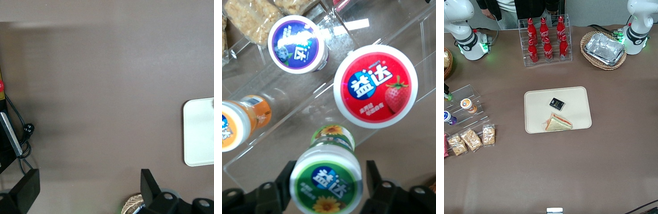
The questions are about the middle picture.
Width of the purple canister @ (296, 43) please. Tell me briefly. -> I'd say 5.4 cm.
Compare the depth of the green gum @ (327, 180) and the orange canister @ (230, 125); which is closer to the camera? Tell me briefly. -> It looks like the green gum is nearer.
How far back from the lens is the red-lidded canister @ (376, 87)? Tell me briefly. -> 10.9 cm.
How far is the purple canister @ (296, 43) from me, looking through this camera? Tell me briefly. -> About 16.3 cm.
